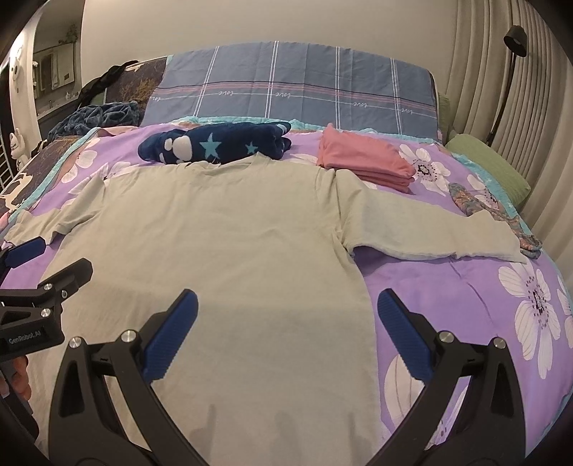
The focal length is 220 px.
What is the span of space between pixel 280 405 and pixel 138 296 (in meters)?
0.173

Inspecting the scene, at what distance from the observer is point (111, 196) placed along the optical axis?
1.018 ft

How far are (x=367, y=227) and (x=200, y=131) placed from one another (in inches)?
15.81

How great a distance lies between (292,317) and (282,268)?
2.29 inches

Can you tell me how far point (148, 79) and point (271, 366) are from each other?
136.5 centimetres

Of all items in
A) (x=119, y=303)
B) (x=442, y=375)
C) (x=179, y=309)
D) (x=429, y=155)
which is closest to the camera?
(x=442, y=375)

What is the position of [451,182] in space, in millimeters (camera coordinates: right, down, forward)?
(499, -138, 526)

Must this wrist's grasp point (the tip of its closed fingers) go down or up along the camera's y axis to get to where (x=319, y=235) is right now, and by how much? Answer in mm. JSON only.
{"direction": "up", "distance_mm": 28}

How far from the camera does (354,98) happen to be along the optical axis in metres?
0.867

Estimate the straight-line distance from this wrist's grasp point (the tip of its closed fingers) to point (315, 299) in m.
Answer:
0.080

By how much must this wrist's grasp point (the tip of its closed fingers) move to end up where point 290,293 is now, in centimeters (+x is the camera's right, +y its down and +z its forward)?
(0.2, 2.5, 7.7)

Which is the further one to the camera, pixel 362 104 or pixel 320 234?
pixel 362 104

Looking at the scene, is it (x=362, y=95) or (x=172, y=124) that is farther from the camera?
(x=362, y=95)

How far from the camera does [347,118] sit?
2.869 ft

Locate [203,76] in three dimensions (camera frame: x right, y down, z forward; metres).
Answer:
(-0.397, -0.715, 0.801)

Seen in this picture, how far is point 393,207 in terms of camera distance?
32.0 centimetres

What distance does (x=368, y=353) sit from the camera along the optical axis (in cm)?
15.9

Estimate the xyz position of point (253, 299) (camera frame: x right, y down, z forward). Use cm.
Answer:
(-3.2, 6.7, 19.8)

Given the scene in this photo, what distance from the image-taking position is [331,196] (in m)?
0.322

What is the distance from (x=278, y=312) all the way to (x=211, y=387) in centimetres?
9.1

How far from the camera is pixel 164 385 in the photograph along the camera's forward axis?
0.411ft

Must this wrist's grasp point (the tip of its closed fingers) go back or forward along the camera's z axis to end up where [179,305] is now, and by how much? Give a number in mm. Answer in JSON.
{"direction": "back", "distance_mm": 41}

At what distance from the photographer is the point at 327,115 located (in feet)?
2.835

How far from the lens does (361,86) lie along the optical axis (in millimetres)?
857

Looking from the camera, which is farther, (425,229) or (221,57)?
(221,57)

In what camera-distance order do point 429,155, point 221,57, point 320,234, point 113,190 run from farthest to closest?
point 221,57 > point 429,155 > point 113,190 > point 320,234

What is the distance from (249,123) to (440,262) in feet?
1.420
